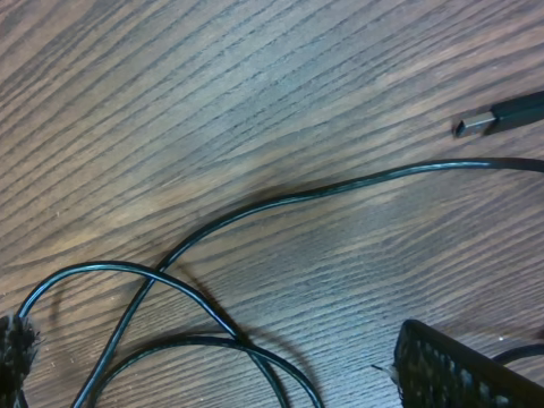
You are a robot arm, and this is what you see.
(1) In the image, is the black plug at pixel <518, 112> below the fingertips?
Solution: no
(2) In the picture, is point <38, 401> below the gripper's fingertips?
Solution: yes
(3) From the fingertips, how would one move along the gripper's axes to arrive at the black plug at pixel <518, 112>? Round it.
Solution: right 13 centimetres, up 4 centimetres, forward 9 centimetres
